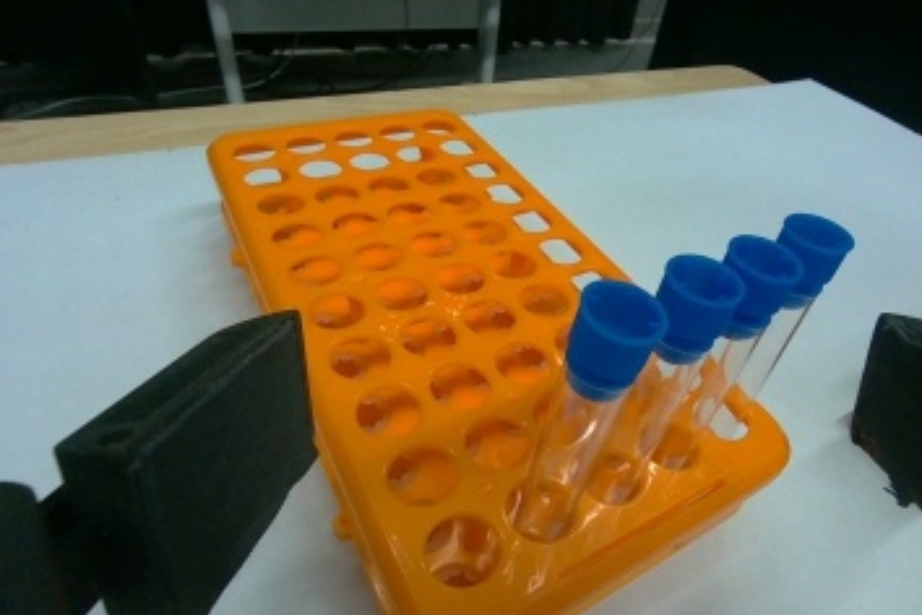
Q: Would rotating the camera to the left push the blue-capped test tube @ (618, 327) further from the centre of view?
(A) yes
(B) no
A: (A) yes
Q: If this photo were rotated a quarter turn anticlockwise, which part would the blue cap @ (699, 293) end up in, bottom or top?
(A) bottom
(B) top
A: (B) top
